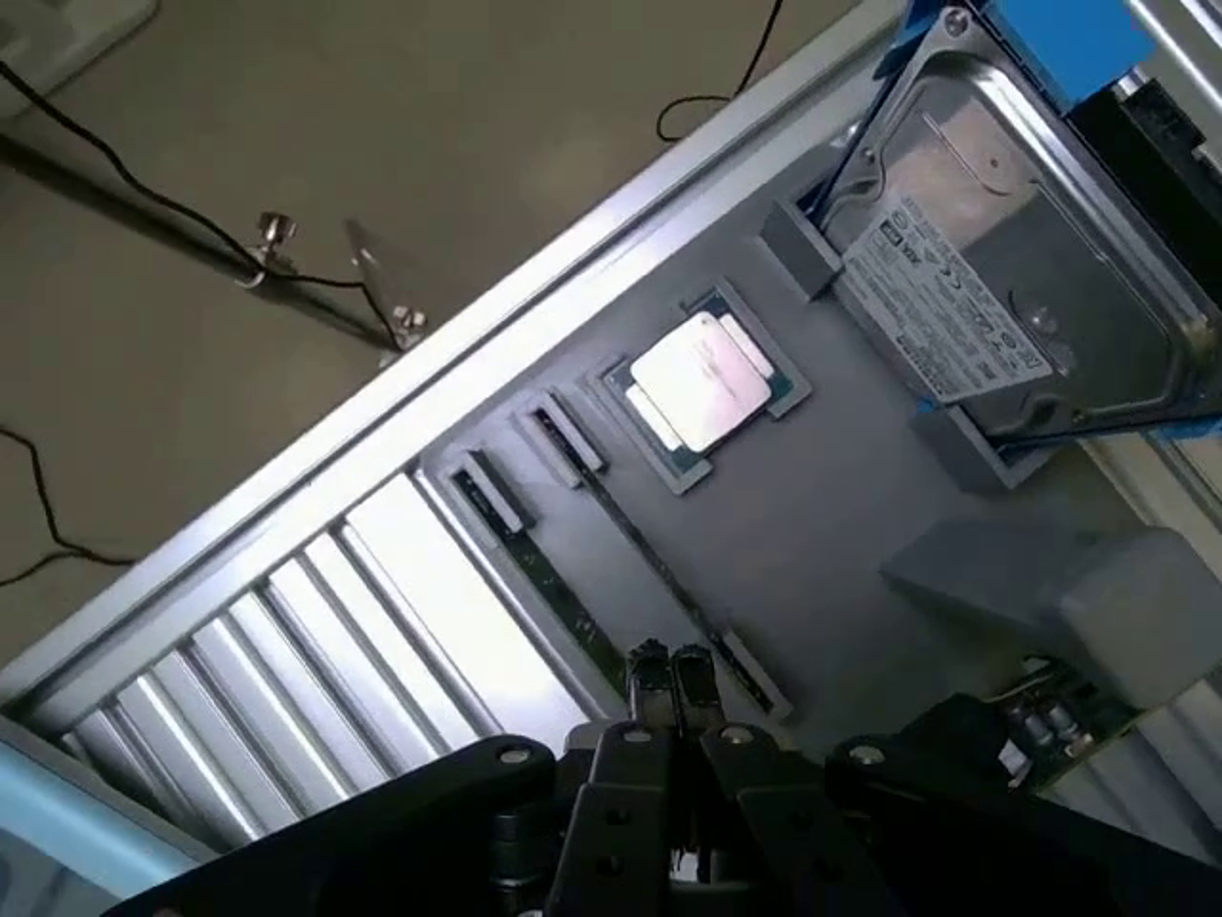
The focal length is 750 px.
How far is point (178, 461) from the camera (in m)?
1.176
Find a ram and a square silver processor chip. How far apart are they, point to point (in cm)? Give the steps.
Ram: at (648, 558), depth ≈ 28.7 cm
Square silver processor chip: at (705, 383), depth ≈ 27.6 cm
Difference across the image ≈ 6.9 cm
Depth difference = 28.7 − 27.6 = 1.1 cm
Total distance = √(difference across the image² + depth difference²) = √(6.9² + 1.1²) = 7.0 cm
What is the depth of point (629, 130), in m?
1.179
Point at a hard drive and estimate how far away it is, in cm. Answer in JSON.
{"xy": [1012, 251], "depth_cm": 17.2}
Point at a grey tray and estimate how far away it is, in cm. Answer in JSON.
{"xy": [841, 518], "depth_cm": 28.5}
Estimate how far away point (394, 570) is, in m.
0.302
